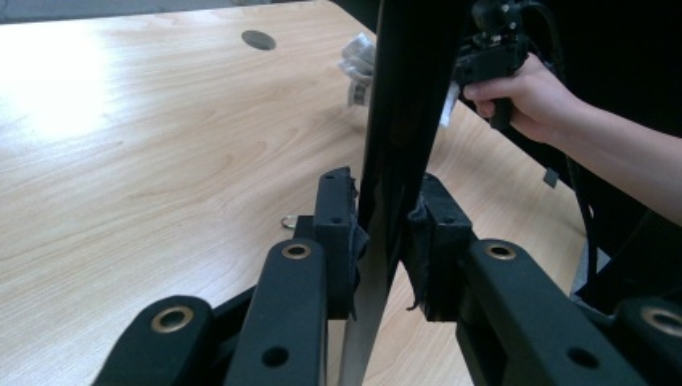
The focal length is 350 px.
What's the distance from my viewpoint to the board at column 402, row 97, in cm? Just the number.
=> 7.2
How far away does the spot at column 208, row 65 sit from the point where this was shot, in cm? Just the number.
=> 42.0
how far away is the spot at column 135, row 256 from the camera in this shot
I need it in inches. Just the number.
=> 10.0
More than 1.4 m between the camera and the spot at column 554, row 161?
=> nope
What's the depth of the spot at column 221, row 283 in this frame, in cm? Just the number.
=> 26.4
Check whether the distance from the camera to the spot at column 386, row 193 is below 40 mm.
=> nope
